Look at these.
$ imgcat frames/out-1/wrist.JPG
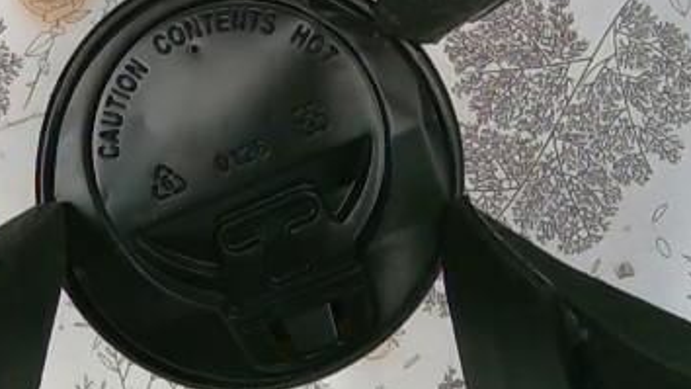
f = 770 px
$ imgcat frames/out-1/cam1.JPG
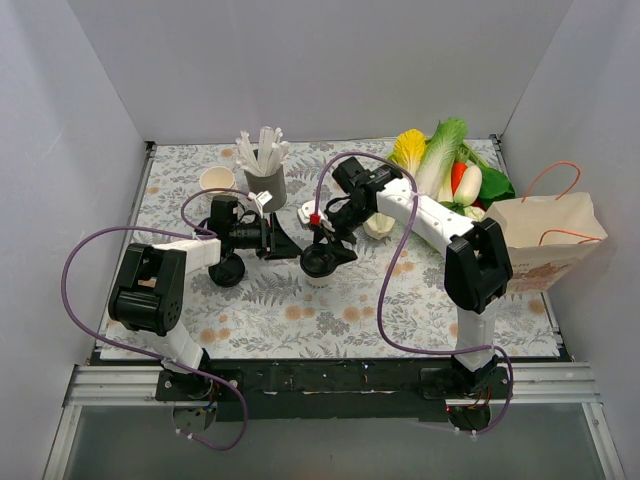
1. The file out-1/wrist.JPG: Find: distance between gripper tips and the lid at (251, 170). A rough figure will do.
~1 cm
